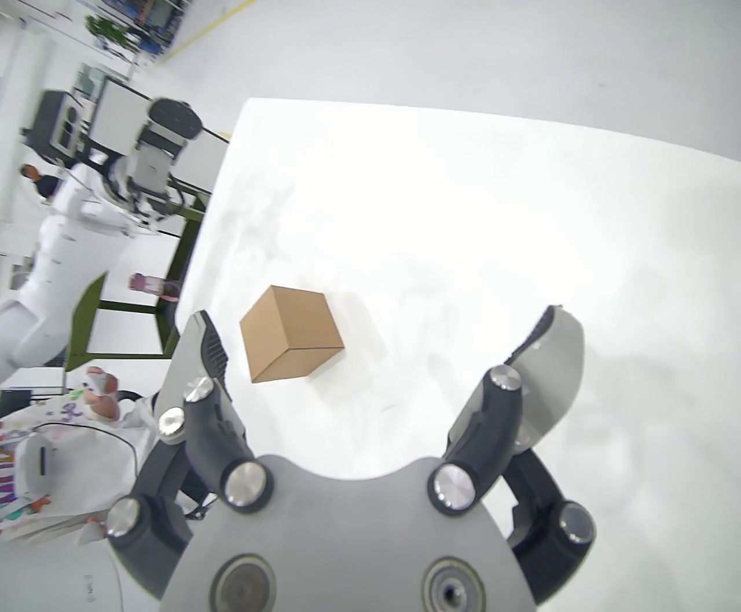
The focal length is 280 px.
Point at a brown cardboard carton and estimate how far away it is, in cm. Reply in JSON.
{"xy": [289, 330], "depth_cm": 29.2}
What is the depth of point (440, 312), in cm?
25.9
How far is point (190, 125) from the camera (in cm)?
32.6
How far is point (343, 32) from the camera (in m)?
1.505
